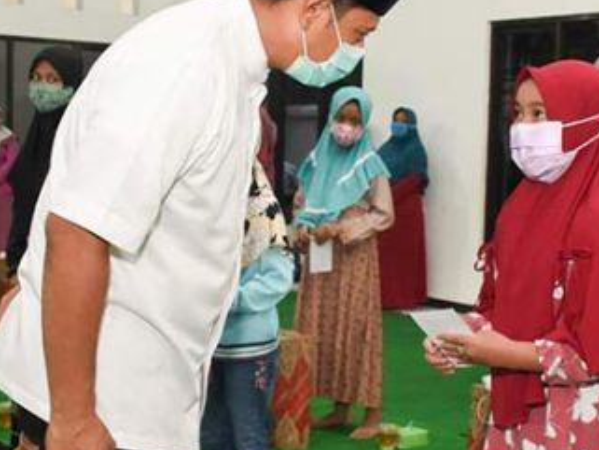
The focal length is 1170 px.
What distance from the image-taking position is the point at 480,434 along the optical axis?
3680mm

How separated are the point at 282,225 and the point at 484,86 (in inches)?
225

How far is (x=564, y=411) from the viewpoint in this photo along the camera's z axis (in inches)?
90.6

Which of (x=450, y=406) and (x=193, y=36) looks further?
(x=450, y=406)

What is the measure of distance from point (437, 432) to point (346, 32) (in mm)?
3499

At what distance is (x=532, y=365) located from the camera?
221cm

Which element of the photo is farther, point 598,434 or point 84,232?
point 598,434

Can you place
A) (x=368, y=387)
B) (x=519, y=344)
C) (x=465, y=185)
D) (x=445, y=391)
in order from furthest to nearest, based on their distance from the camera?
(x=465, y=185) > (x=445, y=391) > (x=368, y=387) > (x=519, y=344)

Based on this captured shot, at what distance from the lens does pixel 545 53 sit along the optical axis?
26.3 feet

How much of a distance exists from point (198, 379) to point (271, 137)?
7455 millimetres

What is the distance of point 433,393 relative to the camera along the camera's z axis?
586cm

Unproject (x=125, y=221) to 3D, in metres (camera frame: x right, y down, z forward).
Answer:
(-0.22, 0.00, 1.51)

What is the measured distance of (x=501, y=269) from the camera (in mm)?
2444

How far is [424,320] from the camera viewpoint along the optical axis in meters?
2.88

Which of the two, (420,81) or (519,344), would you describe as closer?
(519,344)

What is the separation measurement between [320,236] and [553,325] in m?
2.60

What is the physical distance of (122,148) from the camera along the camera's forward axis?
1.51 meters

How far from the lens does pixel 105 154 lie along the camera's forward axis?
1511 mm

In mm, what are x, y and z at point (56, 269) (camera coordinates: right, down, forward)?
(-305, 57, 1515)

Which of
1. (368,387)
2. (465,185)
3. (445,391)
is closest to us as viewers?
(368,387)

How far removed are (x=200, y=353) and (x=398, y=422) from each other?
361 centimetres

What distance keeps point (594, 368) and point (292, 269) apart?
110 cm

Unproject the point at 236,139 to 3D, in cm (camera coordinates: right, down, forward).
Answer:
(-9, -12, 165)
